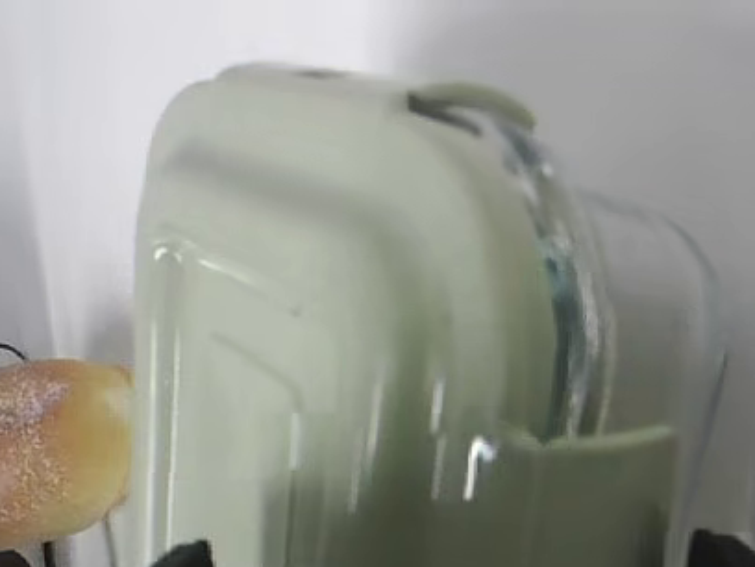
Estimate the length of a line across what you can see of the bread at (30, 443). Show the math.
True span ≈ 6.3 cm
Endpoints: (30, 364), (30, 543)
Span in the image = 543 - 364 = 179 px
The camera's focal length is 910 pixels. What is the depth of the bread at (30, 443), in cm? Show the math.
Distance = focal length × true span / span in the image = 910 × 6.3 / 179 = 32.0 cm
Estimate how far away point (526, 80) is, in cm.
16.2
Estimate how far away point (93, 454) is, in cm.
30.5
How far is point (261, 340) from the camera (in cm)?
12.3
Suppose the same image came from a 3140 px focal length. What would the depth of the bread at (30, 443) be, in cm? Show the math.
Distance = focal length × true span / span in the image = 3140 × 6.3 / 179 = 110.5 cm
